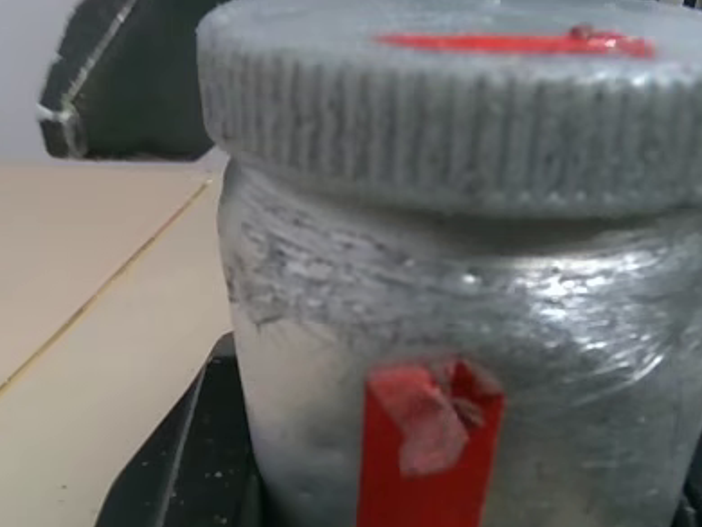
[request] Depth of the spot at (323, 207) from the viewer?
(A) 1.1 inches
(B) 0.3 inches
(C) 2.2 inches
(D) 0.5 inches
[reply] (C)
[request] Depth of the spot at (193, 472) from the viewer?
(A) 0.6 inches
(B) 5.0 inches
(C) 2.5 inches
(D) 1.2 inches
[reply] (C)
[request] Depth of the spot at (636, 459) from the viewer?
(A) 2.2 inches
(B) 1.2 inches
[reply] (A)
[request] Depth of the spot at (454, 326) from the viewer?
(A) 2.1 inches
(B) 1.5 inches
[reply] (A)
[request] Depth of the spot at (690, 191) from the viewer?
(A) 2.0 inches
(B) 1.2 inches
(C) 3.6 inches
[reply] (A)
